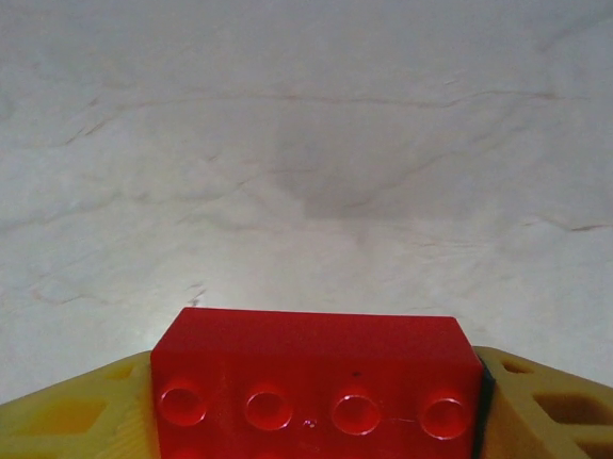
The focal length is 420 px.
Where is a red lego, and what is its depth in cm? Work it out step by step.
Position in the image: (262, 391)
Edges: (154, 389), (479, 389)
Apparent size = 479 - 154 = 325 px
Actual size: about 6.2 cm
Distance from the camera = focal length * actual size / apparent size = 420 * 6.2 / 325 = 8.0 cm
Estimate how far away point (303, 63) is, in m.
0.156
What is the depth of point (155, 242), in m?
0.170
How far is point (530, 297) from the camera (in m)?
0.169
